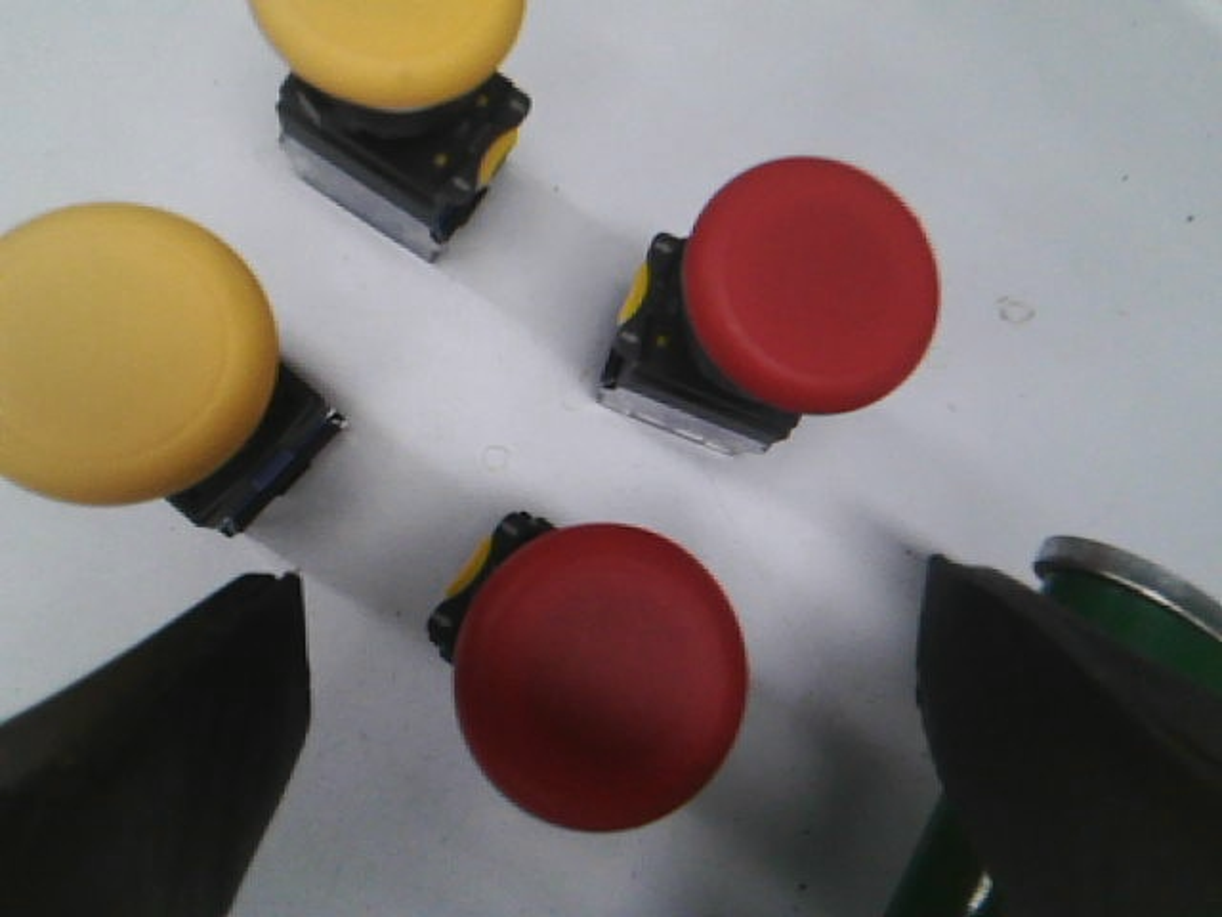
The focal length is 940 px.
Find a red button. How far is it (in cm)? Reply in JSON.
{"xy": [600, 660], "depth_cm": 12.1}
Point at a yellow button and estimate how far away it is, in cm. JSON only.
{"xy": [138, 329], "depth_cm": 11.6}
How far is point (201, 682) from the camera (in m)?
0.09
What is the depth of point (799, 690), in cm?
20.2
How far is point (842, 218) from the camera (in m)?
0.14
